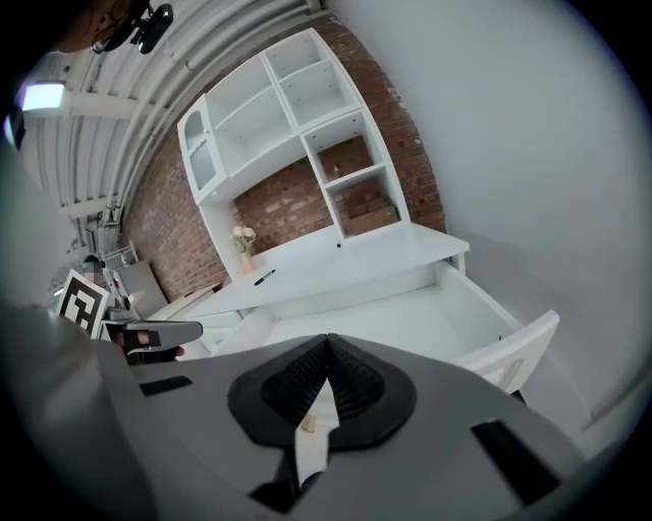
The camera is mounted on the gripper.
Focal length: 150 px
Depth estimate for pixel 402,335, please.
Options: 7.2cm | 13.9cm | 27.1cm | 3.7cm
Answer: 27.1cm
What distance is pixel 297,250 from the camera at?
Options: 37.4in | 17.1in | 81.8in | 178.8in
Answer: 37.4in
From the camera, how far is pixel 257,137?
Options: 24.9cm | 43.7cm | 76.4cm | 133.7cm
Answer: 76.4cm
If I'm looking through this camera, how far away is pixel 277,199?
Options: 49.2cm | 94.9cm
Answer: 94.9cm
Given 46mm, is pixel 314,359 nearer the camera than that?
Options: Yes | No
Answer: No
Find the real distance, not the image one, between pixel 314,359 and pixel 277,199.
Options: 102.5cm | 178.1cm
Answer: 102.5cm
